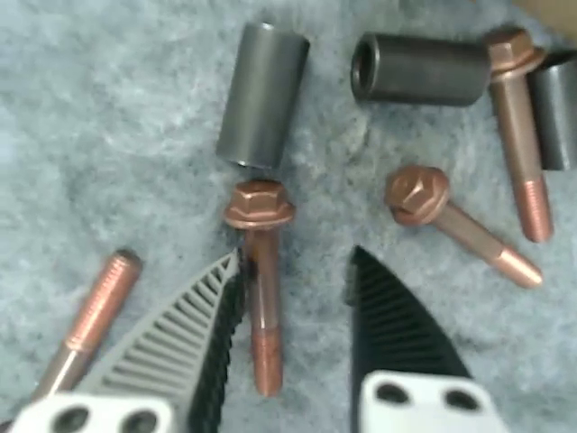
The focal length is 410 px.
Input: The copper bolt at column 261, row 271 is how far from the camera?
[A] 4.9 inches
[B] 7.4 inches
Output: [A]
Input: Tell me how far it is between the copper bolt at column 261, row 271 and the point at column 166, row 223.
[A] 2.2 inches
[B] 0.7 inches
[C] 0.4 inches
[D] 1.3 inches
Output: [D]
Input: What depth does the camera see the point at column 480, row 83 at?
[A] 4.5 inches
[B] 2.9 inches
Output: [A]
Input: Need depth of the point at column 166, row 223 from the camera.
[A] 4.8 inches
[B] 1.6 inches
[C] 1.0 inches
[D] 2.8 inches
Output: [A]
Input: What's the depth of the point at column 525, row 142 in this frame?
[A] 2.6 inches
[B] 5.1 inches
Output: [B]
